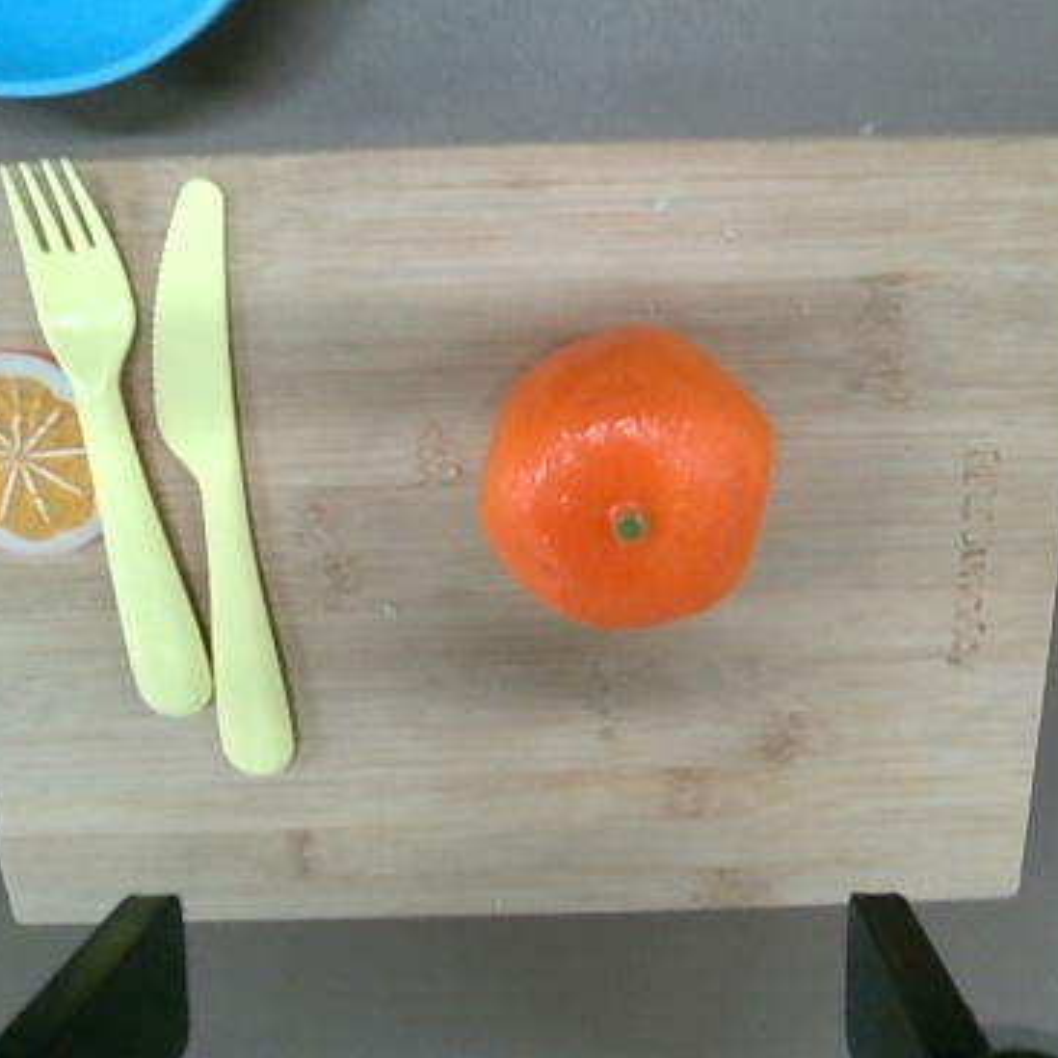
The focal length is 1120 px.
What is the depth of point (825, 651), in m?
0.34
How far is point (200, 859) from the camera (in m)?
0.36
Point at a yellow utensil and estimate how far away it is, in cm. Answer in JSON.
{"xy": [192, 359], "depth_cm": 30.1}
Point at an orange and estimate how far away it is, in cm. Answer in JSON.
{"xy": [622, 489], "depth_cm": 26.1}
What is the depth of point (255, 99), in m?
0.30
